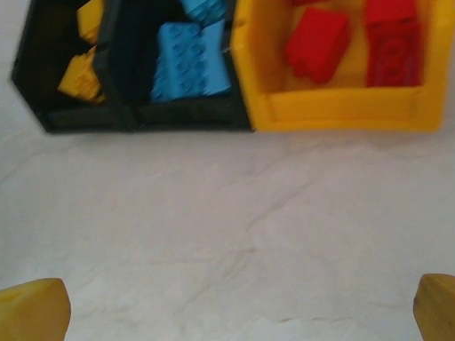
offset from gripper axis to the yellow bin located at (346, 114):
69 mm to the right; 2 mm up
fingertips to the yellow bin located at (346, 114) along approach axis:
148 mm
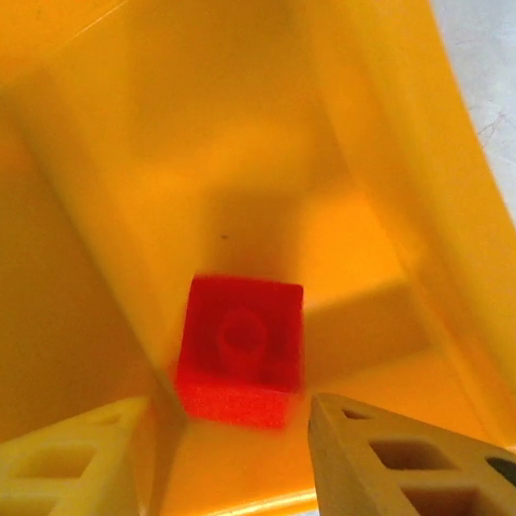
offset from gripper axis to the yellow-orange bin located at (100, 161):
45 mm to the left; 38 mm up
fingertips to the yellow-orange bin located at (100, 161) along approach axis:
78 mm
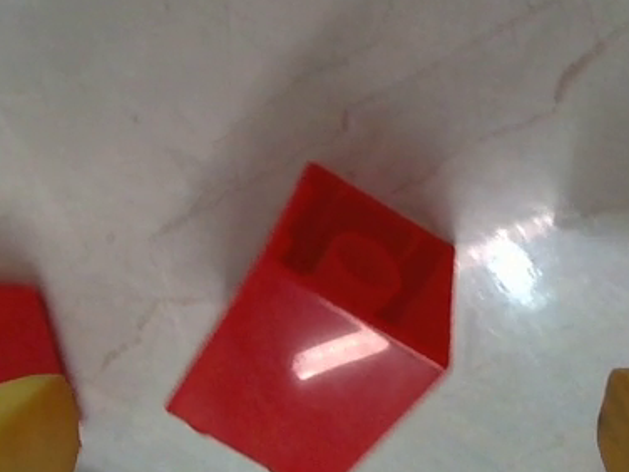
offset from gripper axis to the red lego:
3 mm to the left; 3 mm up
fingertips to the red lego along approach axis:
8 mm
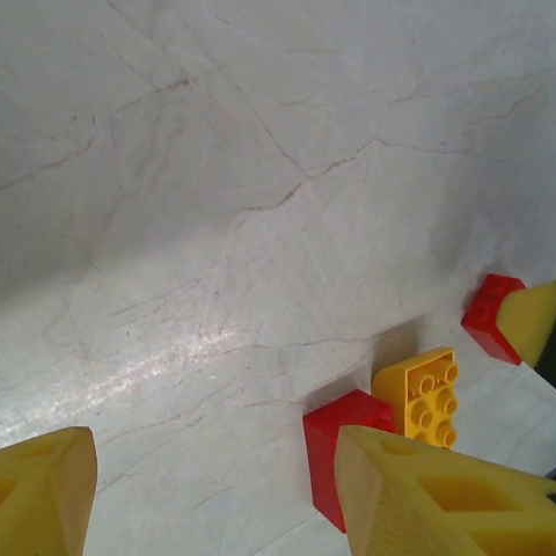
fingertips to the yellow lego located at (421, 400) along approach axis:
84 mm
